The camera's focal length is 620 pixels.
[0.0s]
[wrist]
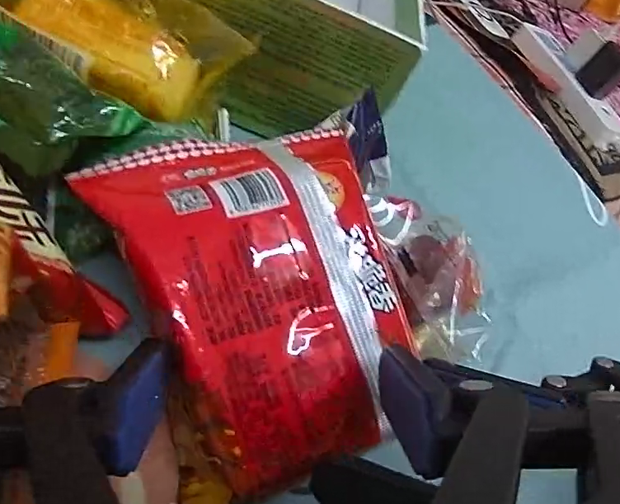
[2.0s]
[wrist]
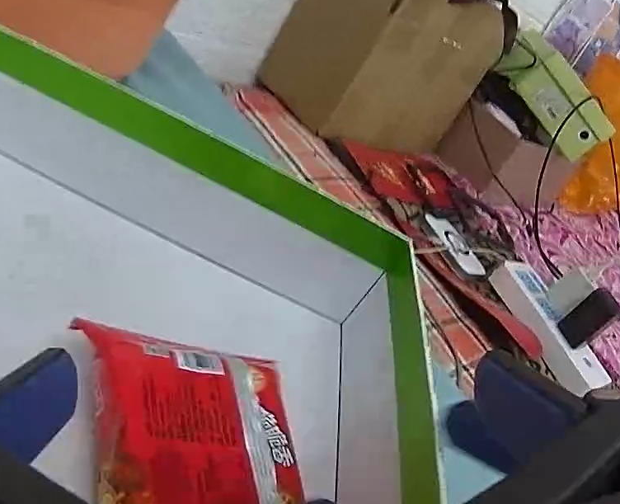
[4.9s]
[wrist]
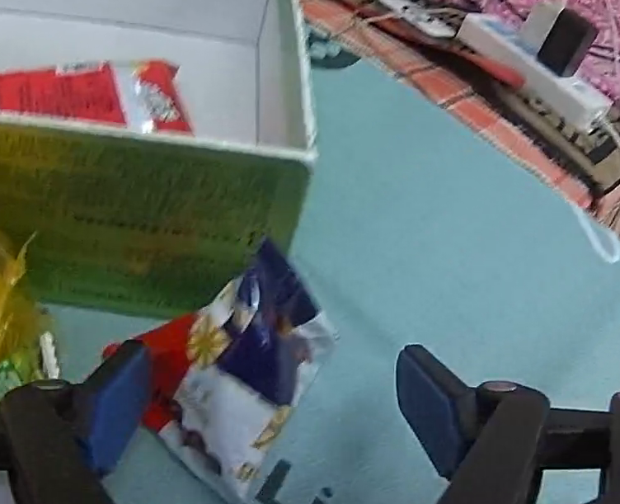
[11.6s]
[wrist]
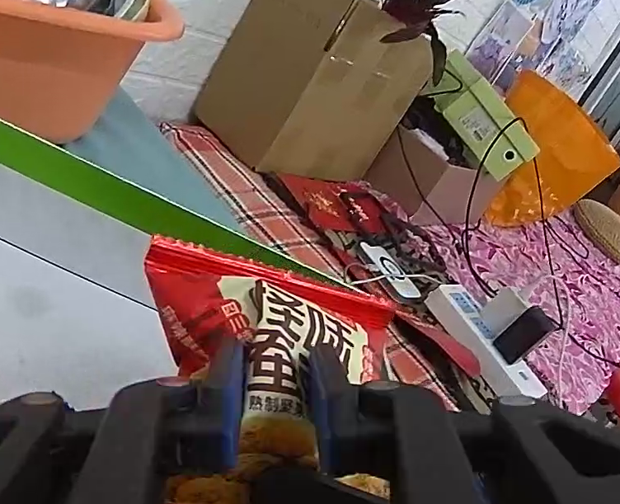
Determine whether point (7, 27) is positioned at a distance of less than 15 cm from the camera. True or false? False
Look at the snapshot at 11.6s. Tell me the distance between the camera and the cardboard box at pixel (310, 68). 69.9 cm.
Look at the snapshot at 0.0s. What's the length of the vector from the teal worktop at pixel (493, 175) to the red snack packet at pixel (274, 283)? Somewhere around 20.9 cm.
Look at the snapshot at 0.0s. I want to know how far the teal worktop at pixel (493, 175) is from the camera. Its depth is about 32.0 cm.
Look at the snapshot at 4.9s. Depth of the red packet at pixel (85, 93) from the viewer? 21.2 cm.
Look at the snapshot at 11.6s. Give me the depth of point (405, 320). About 64.4 cm from the camera.
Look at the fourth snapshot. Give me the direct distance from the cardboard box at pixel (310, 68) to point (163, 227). Approximately 44.5 cm.
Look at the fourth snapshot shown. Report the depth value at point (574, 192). Depth: 122.0 cm.
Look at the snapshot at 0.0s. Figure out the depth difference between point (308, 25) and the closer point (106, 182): I'd say 7.0 cm.
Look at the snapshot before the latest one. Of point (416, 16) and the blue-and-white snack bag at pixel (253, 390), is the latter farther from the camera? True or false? False
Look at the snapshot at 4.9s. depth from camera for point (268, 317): Roughly 13.6 cm from the viewpoint.
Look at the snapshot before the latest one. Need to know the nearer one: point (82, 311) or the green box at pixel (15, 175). The green box at pixel (15, 175) is closest.
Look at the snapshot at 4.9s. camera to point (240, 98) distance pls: Point (240, 98) sits about 29.1 cm away.
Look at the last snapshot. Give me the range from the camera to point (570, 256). It's roughly 140.3 cm from the lens.
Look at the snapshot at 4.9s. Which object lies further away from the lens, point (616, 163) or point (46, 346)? The farther one is point (616, 163).
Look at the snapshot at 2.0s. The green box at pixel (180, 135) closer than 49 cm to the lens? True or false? True
